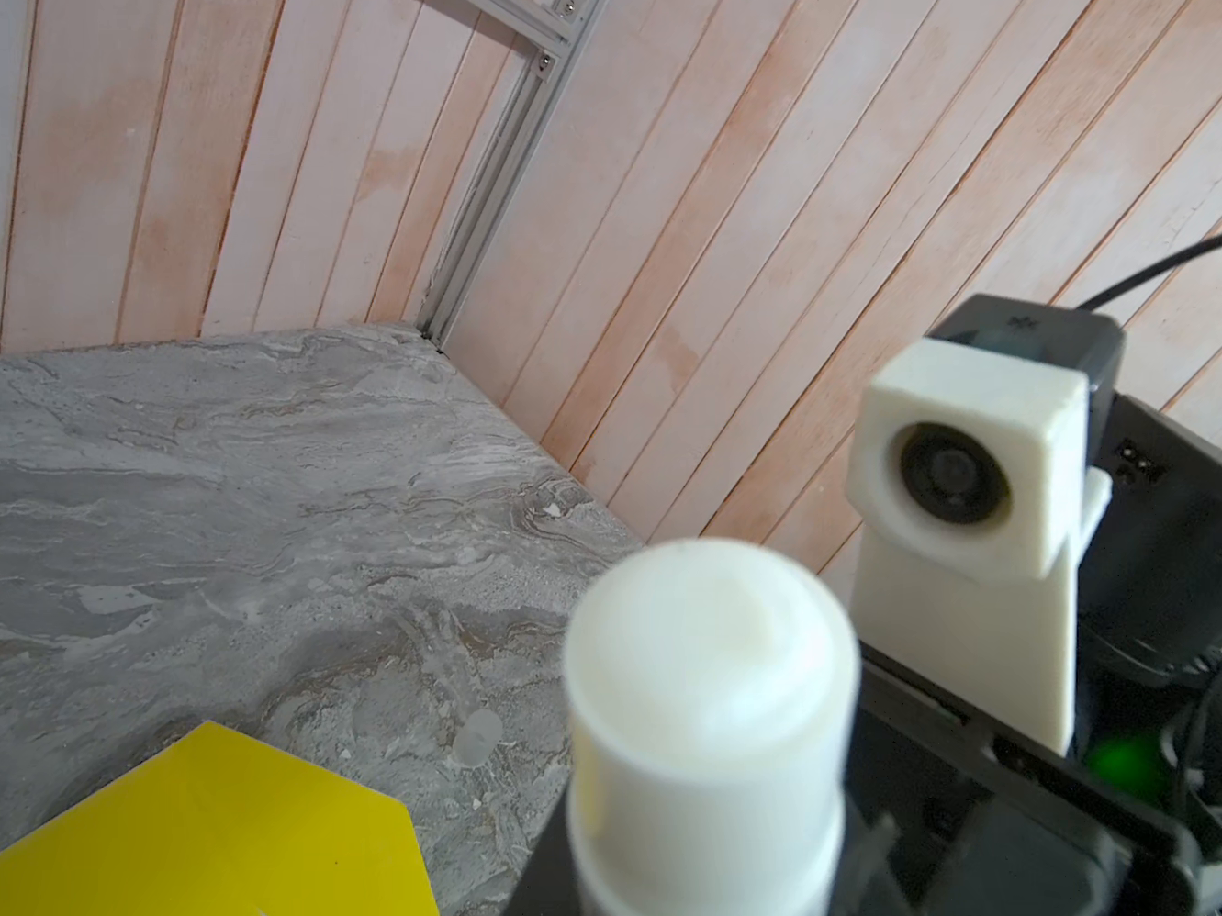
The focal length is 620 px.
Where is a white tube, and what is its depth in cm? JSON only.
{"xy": [736, 800], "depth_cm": 4.6}
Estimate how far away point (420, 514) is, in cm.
55.8
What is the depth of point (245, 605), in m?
0.412
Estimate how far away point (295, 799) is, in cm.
34.2
